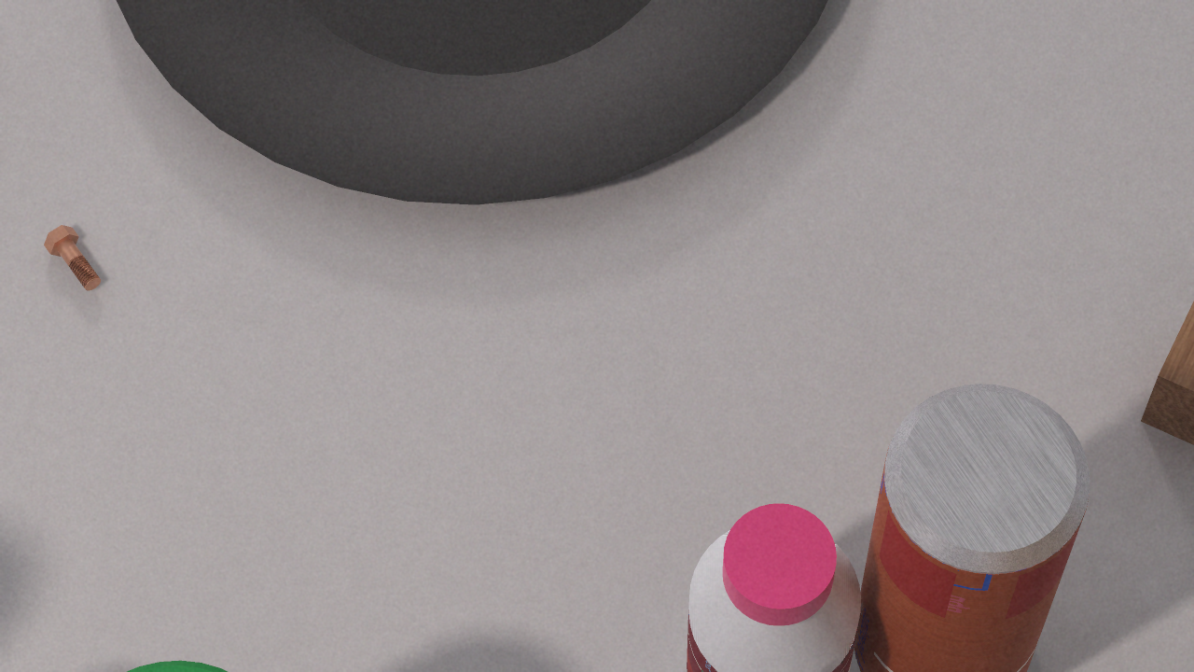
The bolt at (x=72, y=255) — depth? Answer in millimeters.
Answer: 900
Quick one: the point at (x=266, y=385) nearer the lens than the can at (x=970, y=533)?
Answer: Nope.
Please tell me whether the bottle at (x=773, y=597) or the point at (x=431, y=33) is farther from the camera.
Answer: point at (x=431, y=33)
